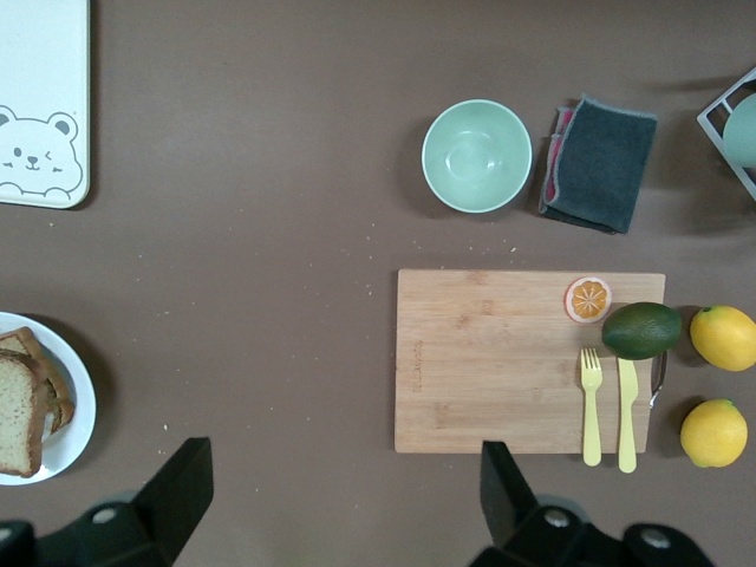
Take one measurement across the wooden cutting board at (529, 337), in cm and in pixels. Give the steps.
Actual span ≈ 23.5 cm
Opposite edges: (527, 453), (531, 272)
Span in the image = √((531 - 527)² + (453 - 272)²) = 181 px
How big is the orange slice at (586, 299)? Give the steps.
Actual span ≈ 5.6 cm
Opposite edges: (565, 299), (611, 299)
Span in the image = 611 - 565 = 46 px
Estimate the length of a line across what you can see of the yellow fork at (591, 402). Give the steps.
Actual span ≈ 15.5 cm
Opposite edges: (590, 348), (593, 465)
Span in the image = √((593 - 590)² + (465 - 348)²) = 117 px
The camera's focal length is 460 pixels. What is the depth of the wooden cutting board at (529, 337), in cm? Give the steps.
Depth = focal length × actual span / span in the image = 460 × 23.5 / 181 = 59.7 cm
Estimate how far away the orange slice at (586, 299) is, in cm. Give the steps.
Depth = focal length × actual span / span in the image = 460 × 5.6 / 46 = 56.0 cm
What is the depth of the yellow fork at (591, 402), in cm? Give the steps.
Depth = focal length × actual span / span in the image = 460 × 15.5 / 117 = 60.9 cm
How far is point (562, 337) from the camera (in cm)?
56.4
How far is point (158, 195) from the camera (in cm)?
55.2
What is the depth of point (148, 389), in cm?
58.9
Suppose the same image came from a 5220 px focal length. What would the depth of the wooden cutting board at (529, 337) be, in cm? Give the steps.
Depth = focal length × actual span / span in the image = 5220 × 23.5 / 181 = 677.7 cm
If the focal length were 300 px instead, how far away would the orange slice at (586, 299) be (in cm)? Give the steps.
Depth = focal length × actual span / span in the image = 300 × 5.6 / 46 = 36.5 cm
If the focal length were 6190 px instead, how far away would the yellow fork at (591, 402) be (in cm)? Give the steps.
Depth = focal length × actual span / span in the image = 6190 × 15.5 / 117 = 820.0 cm
